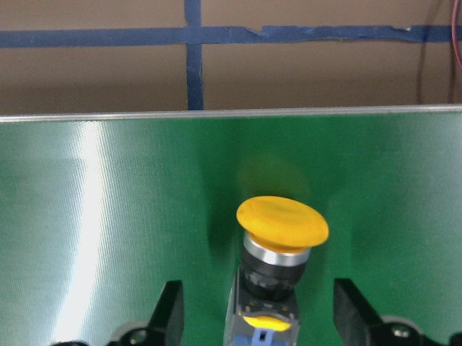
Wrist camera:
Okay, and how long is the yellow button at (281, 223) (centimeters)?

roughly 3.9cm

